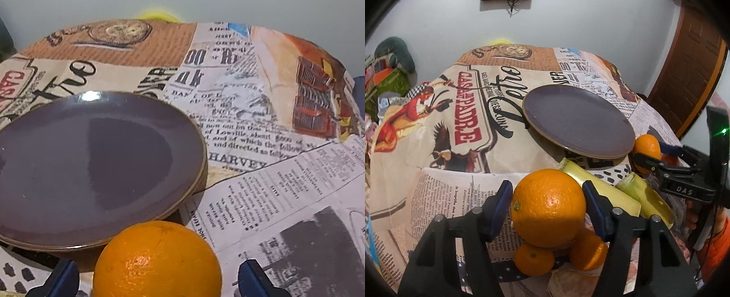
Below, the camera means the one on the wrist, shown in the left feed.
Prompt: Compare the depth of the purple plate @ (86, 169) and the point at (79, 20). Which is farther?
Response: Farther: the point at (79, 20)

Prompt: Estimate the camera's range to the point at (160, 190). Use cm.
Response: Roughly 17.1 centimeters.

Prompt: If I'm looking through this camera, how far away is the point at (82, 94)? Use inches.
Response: I'd say 10.2 inches.

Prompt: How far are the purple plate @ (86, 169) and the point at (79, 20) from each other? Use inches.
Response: They're about 51.3 inches apart.

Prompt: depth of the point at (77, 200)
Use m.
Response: Looks like 0.167 meters.

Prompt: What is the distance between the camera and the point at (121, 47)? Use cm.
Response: 44.7 centimeters, roughly.

